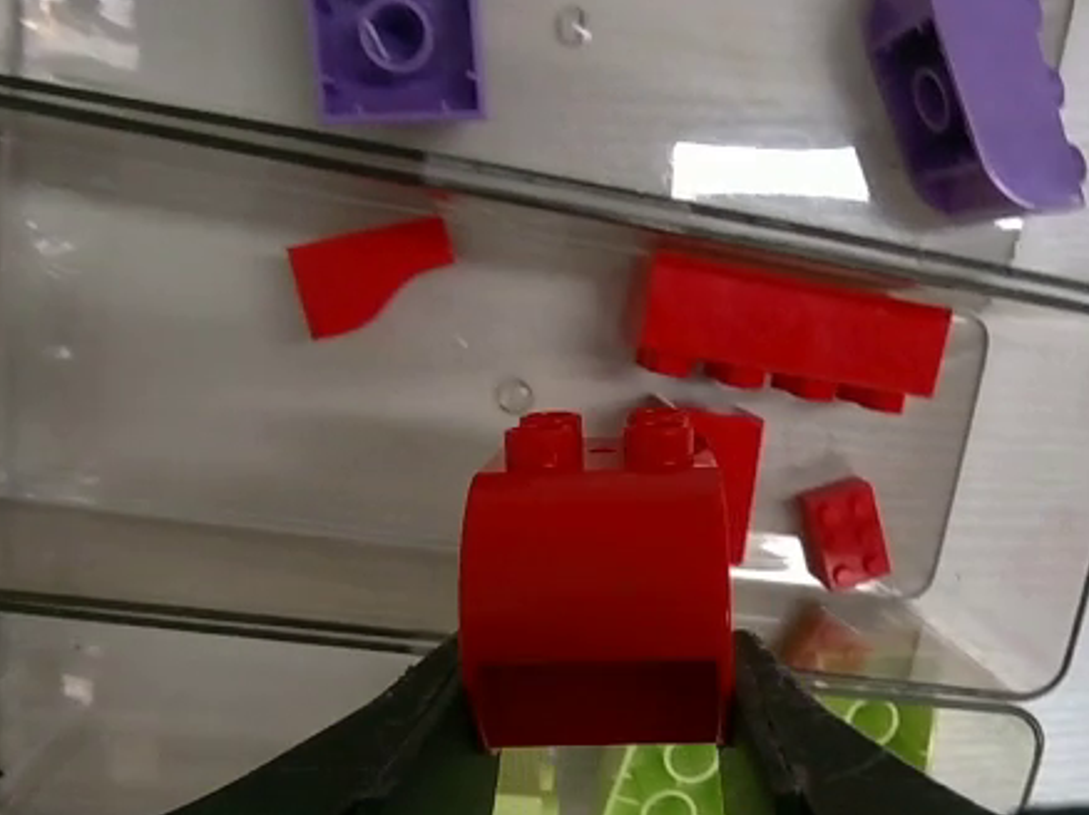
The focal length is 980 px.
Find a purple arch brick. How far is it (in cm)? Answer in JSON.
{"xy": [970, 90], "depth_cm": 19.1}
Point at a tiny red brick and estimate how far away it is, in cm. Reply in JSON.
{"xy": [844, 532], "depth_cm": 23.8}
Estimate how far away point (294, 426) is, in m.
0.22
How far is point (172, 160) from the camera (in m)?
0.20
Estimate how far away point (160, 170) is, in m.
0.20
